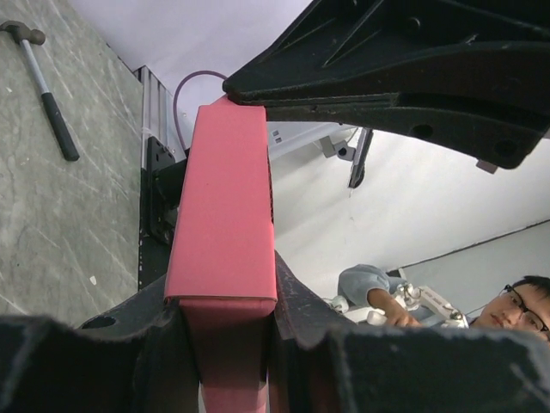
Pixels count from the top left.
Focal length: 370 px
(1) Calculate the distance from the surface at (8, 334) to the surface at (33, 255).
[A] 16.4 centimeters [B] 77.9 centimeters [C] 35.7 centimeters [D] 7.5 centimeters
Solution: C
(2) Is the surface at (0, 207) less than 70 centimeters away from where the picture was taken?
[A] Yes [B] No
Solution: A
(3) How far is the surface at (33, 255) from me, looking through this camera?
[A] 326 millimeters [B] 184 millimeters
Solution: A
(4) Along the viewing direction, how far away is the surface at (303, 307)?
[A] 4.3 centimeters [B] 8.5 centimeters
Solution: B
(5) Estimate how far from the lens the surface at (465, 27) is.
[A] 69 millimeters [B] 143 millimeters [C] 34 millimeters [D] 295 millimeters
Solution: B
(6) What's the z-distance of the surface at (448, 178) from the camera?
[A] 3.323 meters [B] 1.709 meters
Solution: B
